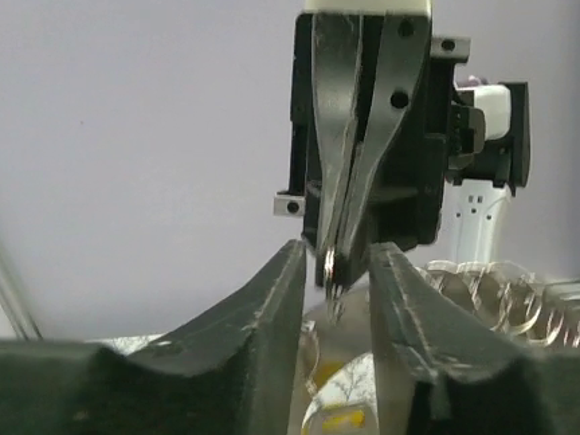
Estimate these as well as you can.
Question: Could you figure out which of point (73, 231) and point (369, 173) is farther away? Reply in plain English.
Answer: That would be point (73, 231).

Question: Could you figure out which of point (198, 11) and point (171, 228) is farther away? Reply in plain English.
Answer: That would be point (171, 228).

Question: Could you figure out which of point (93, 185) and point (450, 306) is farther away? Reply in plain English.
Answer: That would be point (93, 185).

Question: In this picture, how far from the camera is point (130, 274)? Reply in plain English.
Answer: Around 96.6 cm.

Question: Taking depth into account, what's the distance between point (171, 228) and point (198, 11)? Reply in plain English.
Answer: Approximately 36.1 cm.

